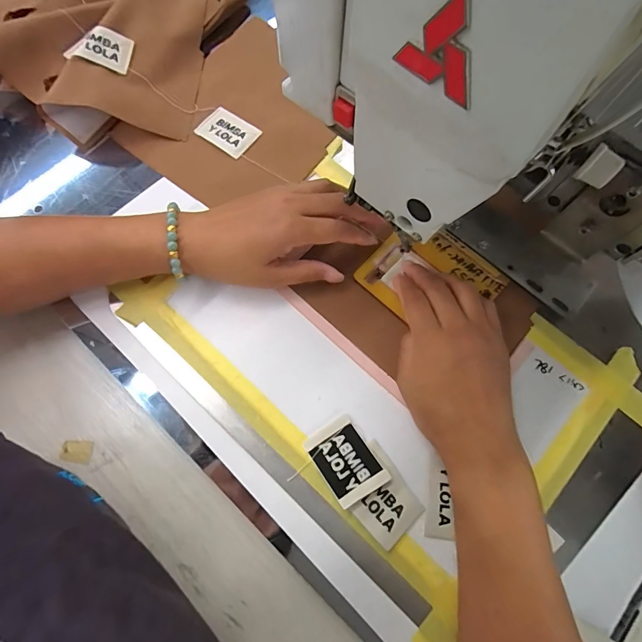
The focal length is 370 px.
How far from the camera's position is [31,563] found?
18.3 cm

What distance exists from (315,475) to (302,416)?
44mm

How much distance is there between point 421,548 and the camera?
0.269 metres

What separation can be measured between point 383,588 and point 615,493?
0.628ft

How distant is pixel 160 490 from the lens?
0.983 feet

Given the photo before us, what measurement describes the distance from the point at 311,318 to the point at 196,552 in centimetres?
20.2

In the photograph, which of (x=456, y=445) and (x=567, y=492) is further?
(x=567, y=492)

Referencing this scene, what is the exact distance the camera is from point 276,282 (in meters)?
0.303

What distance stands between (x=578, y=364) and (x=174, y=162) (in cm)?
42.0

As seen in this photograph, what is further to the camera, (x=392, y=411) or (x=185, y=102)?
(x=185, y=102)

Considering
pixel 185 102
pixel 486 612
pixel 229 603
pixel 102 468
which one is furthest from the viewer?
pixel 185 102

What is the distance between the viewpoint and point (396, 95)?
0.567 feet

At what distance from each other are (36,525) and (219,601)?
145mm

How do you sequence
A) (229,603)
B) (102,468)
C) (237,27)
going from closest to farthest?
(229,603) → (102,468) → (237,27)

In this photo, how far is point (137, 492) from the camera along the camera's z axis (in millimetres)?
299

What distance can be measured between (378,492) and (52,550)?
0.202 metres

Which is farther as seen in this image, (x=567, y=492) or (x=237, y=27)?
(x=237, y=27)

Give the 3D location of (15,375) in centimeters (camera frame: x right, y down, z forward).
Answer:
(-27.0, 4.9, 32.9)

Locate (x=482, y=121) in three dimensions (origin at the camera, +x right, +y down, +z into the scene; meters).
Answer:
(0.066, -0.081, 0.151)

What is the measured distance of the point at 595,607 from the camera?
26.0 cm

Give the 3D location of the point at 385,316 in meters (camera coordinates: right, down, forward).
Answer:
(0.056, -0.004, 0.325)

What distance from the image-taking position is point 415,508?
0.276 m

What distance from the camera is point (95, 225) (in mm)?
283
